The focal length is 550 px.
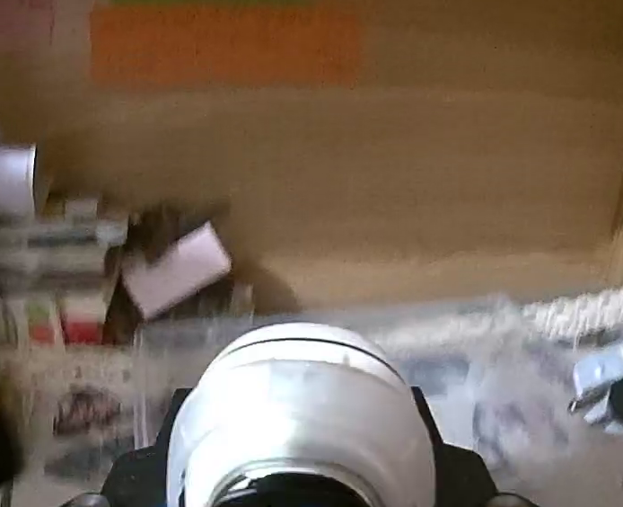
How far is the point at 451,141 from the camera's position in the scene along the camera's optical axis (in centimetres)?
46.7

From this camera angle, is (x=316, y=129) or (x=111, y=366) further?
(x=316, y=129)

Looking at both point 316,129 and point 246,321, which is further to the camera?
point 316,129

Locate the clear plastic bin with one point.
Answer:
(479,332)

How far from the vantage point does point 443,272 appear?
522mm

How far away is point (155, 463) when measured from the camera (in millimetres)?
88

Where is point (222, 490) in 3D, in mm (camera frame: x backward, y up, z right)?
(-73, -34, -13)

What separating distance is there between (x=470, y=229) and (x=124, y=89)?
0.33m

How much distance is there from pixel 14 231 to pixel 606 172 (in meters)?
0.55

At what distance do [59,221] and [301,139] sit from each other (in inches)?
7.86

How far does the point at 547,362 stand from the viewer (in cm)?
43.2

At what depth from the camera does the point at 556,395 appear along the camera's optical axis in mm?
392

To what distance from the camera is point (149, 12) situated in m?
0.36

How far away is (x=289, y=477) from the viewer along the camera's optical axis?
0.07m

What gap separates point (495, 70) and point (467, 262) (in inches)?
7.28

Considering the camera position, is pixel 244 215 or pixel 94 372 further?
pixel 244 215

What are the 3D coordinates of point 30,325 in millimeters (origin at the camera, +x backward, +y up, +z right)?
(-313, -45, -176)

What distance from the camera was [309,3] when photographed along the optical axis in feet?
1.27
